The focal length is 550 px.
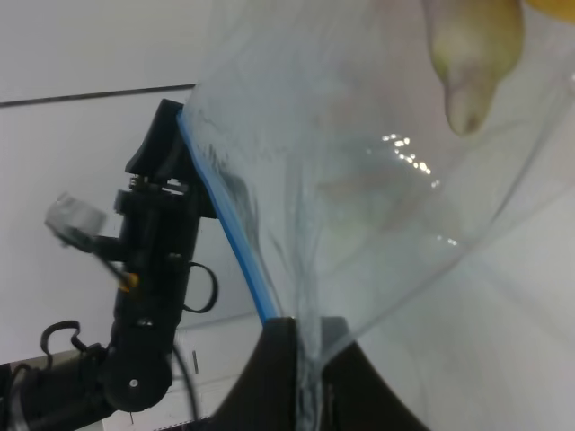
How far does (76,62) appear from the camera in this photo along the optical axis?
20.89 inches

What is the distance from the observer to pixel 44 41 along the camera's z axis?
1.700ft

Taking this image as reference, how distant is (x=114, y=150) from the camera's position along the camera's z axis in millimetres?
581

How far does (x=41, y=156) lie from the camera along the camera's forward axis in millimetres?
576

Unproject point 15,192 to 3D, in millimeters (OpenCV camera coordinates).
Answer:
(-293, -25, 591)

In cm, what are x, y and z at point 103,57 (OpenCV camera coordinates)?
(-17.8, -15.2, 53.0)

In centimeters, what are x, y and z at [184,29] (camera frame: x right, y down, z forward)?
(-9.9, -17.6, 51.8)

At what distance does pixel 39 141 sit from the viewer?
56.8 centimetres

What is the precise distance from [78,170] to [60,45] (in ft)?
0.427

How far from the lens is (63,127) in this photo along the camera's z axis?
565mm

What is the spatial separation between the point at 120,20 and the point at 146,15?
25mm

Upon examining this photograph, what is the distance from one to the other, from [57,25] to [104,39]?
0.043 metres

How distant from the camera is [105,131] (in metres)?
0.572

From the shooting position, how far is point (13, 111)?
1.805 feet

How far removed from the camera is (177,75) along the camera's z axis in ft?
1.776
